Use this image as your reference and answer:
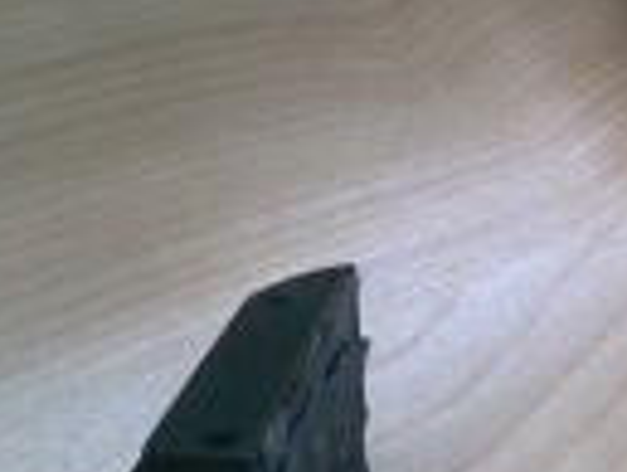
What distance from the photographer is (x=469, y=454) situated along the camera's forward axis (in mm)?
144

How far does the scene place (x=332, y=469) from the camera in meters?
0.094

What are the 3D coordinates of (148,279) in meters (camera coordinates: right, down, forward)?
(-0.021, 0.006, 0.148)

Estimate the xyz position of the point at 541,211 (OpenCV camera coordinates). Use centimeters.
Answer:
(3.6, -0.4, 16.5)

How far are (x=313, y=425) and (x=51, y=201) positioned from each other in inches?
2.93

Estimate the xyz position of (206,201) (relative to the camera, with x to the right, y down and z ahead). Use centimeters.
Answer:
(-1.4, -0.4, 15.5)

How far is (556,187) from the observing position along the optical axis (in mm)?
168

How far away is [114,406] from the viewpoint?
0.457ft

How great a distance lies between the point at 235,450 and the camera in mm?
73

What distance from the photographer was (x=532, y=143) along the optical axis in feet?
0.562

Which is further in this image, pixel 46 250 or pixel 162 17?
pixel 162 17

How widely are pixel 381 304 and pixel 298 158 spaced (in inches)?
1.01

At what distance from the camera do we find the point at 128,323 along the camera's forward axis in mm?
145

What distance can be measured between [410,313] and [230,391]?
0.073 m

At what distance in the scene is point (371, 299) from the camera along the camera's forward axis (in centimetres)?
15.3

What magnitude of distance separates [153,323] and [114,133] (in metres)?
0.029

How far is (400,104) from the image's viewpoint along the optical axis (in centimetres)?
17.0

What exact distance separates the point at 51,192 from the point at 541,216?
72 millimetres

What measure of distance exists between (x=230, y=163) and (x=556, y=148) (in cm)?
5.3

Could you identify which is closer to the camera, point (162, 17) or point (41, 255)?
point (41, 255)
